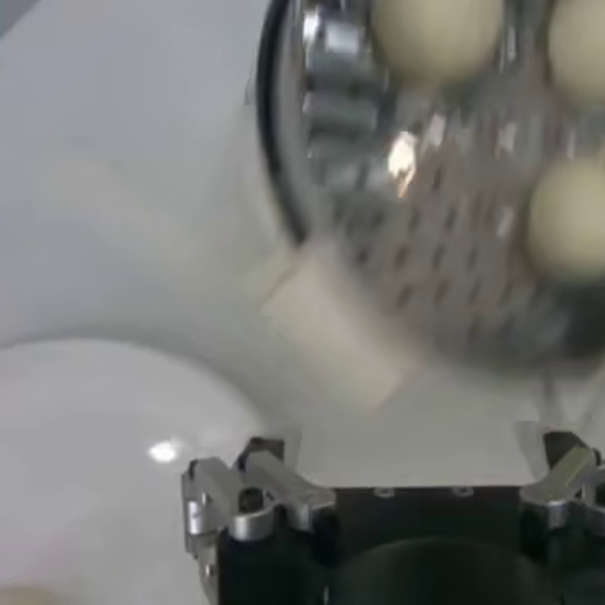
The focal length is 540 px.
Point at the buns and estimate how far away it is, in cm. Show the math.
Position in the image: (582, 217)
Edge pixels: (582, 158), (582, 278)
Apparent size = 278 − 158 = 120 px
True size ≈ 7.3 cm
Depth = focal length × true size / apparent size = 540 × 7.3 / 120 = 32.9 cm
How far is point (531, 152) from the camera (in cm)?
33.0
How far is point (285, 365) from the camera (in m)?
0.451
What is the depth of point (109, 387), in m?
0.396
